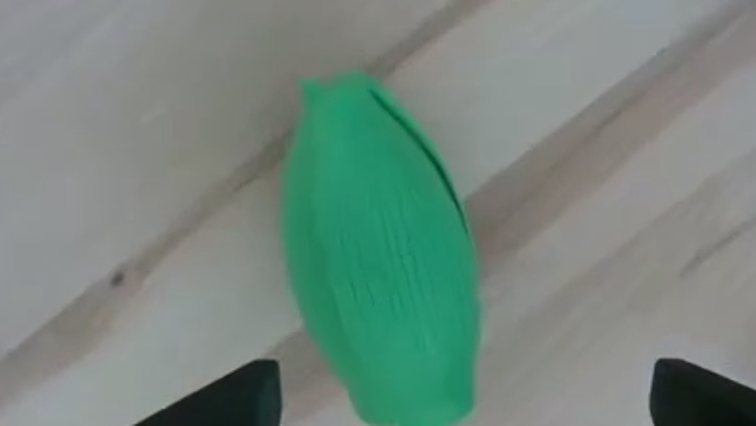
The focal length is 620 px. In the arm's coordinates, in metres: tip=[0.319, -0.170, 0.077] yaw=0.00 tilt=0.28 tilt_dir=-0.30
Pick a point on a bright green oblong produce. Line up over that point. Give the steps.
Bright green oblong produce: pixel (382, 261)
Going straight down, the gripper lands at: (416, 301)
Error right in the picture ≈ -0.007 m
Error up in the picture ≈ 0.010 m
Picture right, in the arm's axes = (cos(yaw), sin(yaw)) = (cos(0.00), sin(0.00)) = (1.000, 0.000)
Picture up, in the arm's axes = (-sin(yaw), cos(yaw)) = (0.000, 1.000)
Move = error right · picture right + error up · picture up = -0.007 · (1.000, 0.000) + 0.010 · (0.000, 1.000) = (-0.007, 0.010) m
New position = tip + move = (0.319, -0.170) + (-0.007, 0.010) = (0.312, -0.160) m
Distance to move = √((-0.007)² + 0.010²) = 0.012 m
Already lined up (within 0.02 m)? 0.012 < 0.02, so yes
